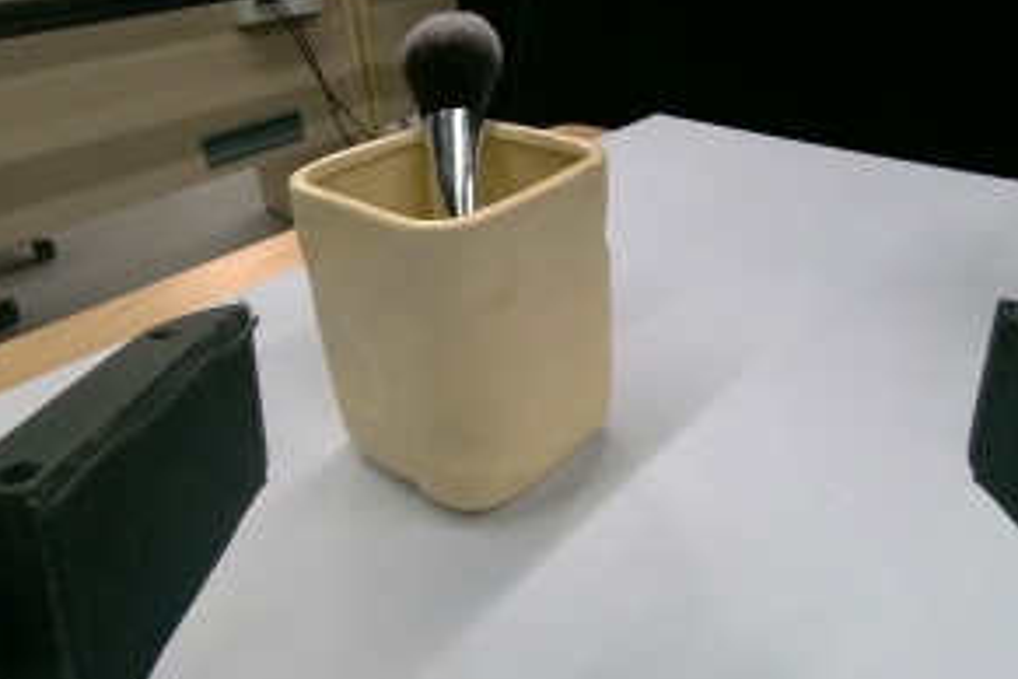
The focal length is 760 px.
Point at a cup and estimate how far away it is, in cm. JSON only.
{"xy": [463, 302], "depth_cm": 20.8}
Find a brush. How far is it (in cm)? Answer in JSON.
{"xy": [453, 43], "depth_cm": 25.6}
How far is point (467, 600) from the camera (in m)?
0.226
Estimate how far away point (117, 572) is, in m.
0.064
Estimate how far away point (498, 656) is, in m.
0.209
